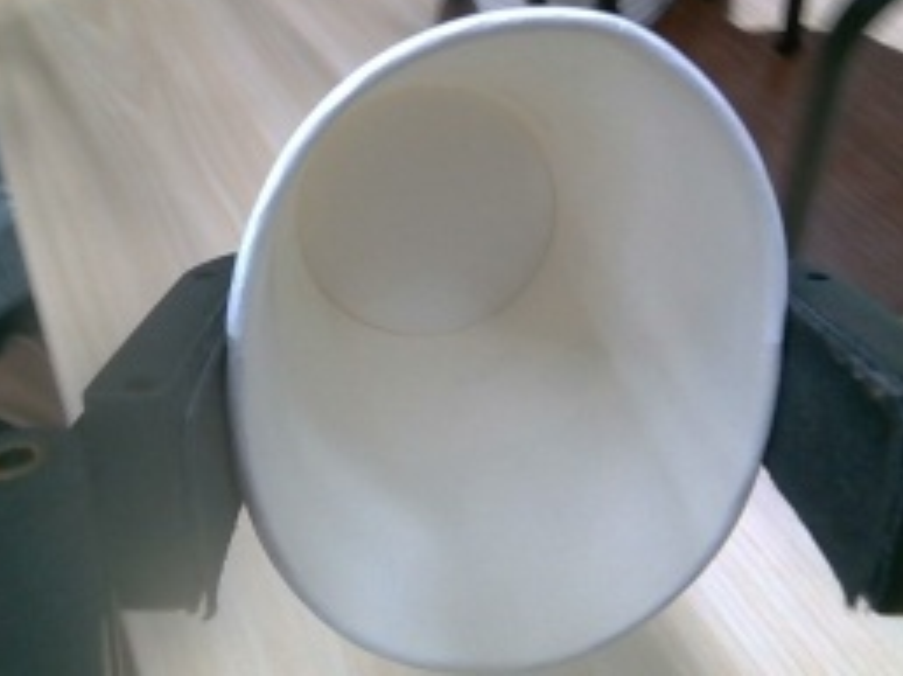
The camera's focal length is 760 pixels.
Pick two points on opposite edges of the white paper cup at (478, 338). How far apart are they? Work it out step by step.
True size: about 6.0 cm
Opposite edges: (229, 338), (778, 338)
Apparent size = 778 - 229 = 549 px
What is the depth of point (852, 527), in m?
0.07
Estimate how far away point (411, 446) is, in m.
0.12
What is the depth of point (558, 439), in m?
0.12
